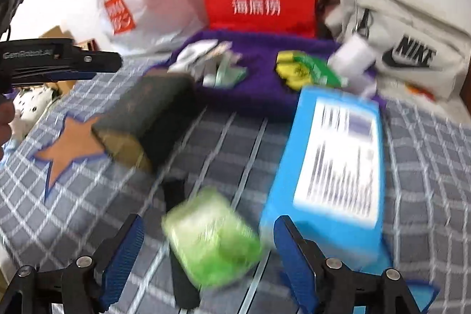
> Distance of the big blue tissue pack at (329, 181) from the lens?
13.9 centimetres
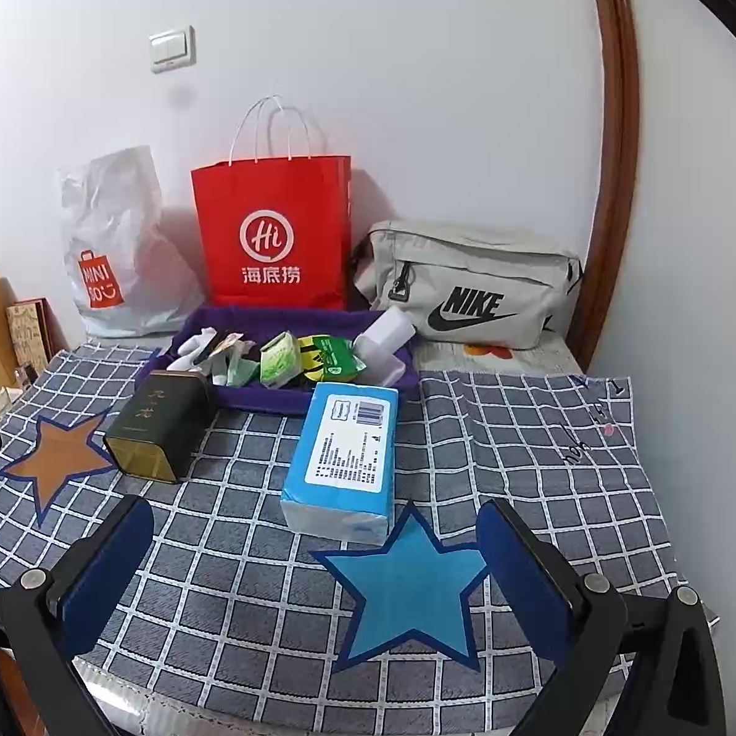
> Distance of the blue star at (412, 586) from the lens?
28.1 centimetres
